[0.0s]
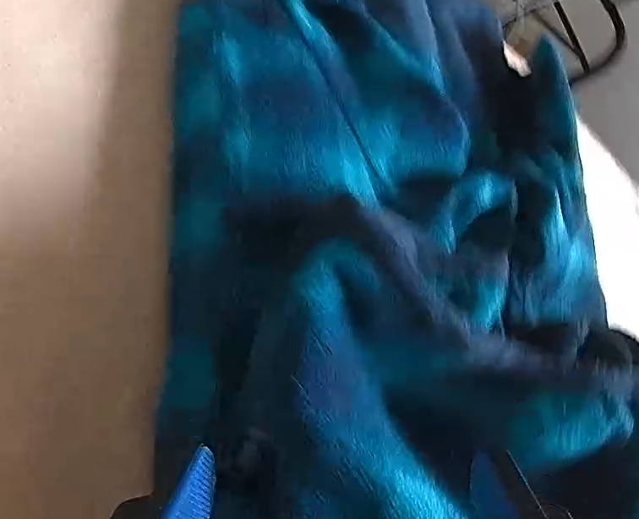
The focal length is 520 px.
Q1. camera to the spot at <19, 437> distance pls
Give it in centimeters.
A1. 12.9

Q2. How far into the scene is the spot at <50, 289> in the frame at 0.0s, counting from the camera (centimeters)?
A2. 15.1

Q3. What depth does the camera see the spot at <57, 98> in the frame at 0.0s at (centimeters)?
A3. 17.3

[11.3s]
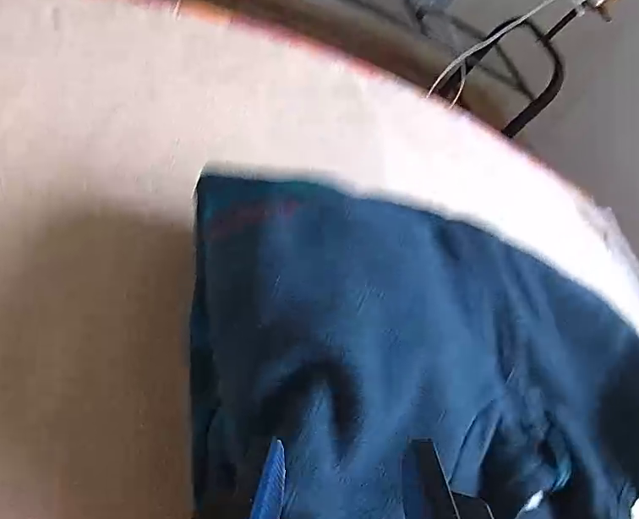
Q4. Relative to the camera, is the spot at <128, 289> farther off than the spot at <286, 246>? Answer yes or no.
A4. Yes

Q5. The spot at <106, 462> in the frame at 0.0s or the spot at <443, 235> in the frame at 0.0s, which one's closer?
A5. spot at <106, 462> in the frame at 0.0s

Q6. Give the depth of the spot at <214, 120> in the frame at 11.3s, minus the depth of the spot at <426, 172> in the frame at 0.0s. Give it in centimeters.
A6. 16.9

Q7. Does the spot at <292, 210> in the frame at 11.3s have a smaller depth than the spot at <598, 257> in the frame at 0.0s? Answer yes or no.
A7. Yes

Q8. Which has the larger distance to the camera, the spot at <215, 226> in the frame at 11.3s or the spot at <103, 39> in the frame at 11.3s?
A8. spot at <103, 39> in the frame at 11.3s

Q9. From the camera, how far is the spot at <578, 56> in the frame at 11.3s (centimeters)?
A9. 149.8

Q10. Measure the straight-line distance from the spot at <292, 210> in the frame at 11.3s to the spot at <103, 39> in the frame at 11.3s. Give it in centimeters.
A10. 27.9

